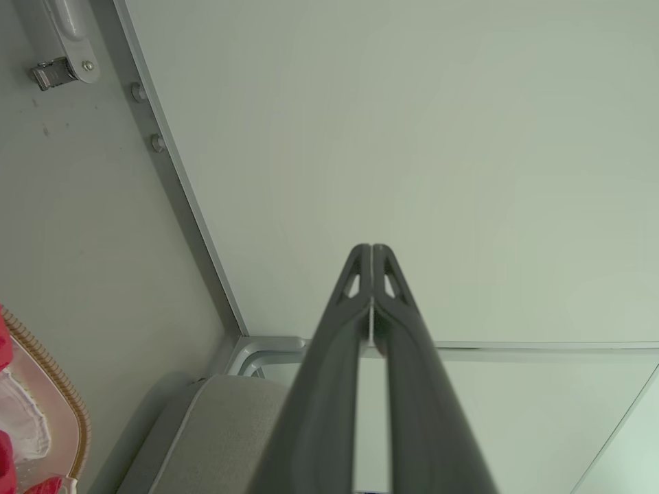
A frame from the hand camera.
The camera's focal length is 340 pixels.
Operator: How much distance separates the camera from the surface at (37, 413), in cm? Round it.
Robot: 40 centimeters
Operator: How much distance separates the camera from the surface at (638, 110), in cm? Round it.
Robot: 47 centimeters
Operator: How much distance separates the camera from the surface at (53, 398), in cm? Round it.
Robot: 39 centimeters
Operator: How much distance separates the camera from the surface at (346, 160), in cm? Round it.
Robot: 63 centimeters
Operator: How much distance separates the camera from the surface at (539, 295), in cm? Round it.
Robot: 71 centimeters
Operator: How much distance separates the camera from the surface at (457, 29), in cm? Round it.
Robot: 47 centimeters
